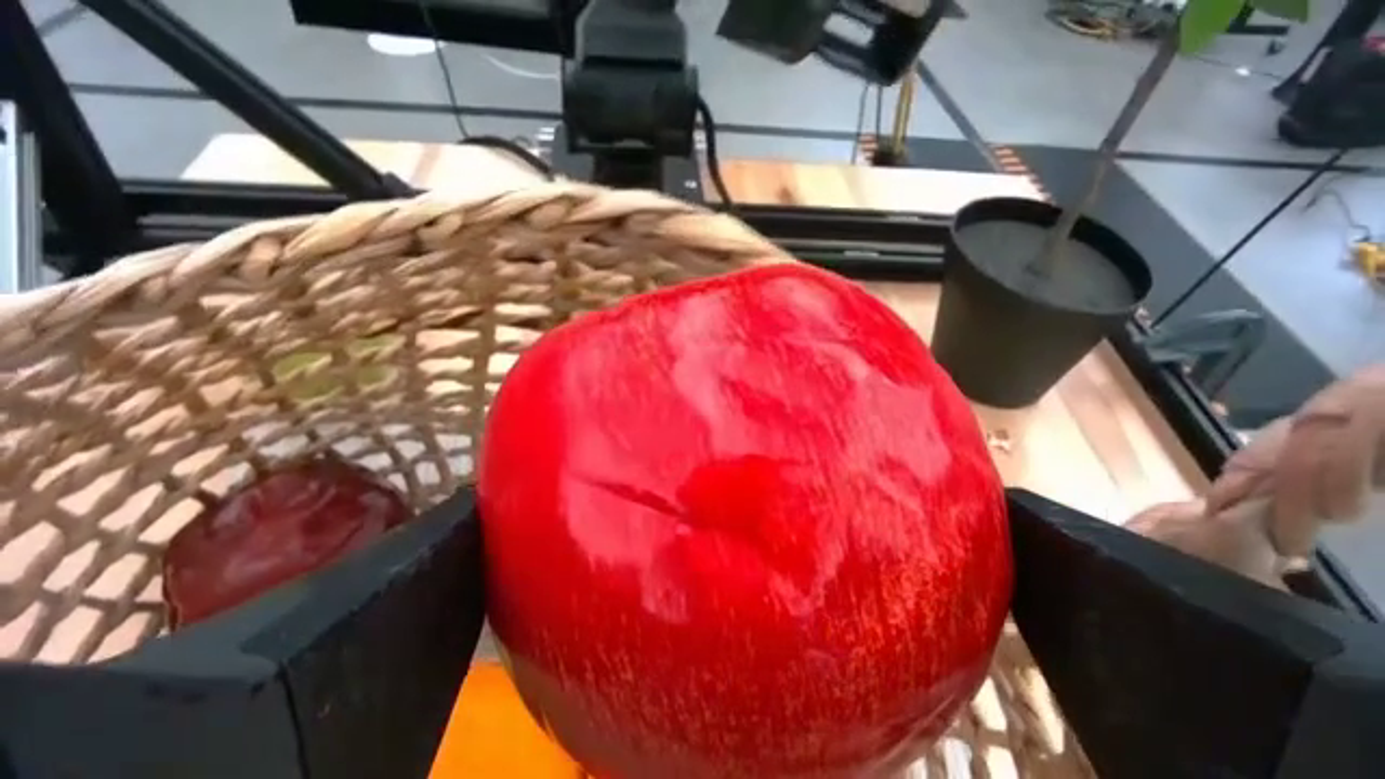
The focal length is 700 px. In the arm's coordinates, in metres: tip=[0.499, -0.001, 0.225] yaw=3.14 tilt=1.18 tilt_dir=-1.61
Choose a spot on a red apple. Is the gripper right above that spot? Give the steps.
Red apple: pixel (745, 537)
Spot straight below the gripper: (755, 512)
Offset right in the picture ≈ -0.006 m
Offset up in the picture ≈ -0.019 m
Picture right, in the arm's axes = (cos(yaw), sin(yaw)) = (cos(3.14), sin(3.14)) = (-1.000, 0.002)
Picture up, in the arm's axes = (-sin(yaw), cos(yaw)) = (-0.002, -1.000)
Move = offset right × picture right + offset up × picture up = -0.006 × (-1.000, 0.002) + (-0.019) × (-0.002, -1.000) = (0.006, 0.019) m
Goal = tip + move = (0.499, -0.001) + (0.006, 0.019) = (0.505, 0.018) m
Distance to move = √(0.006² + 0.019²) = 0.01992 m
Lined up (within 0.02 m)? 0.01992 < 0.02, so yes
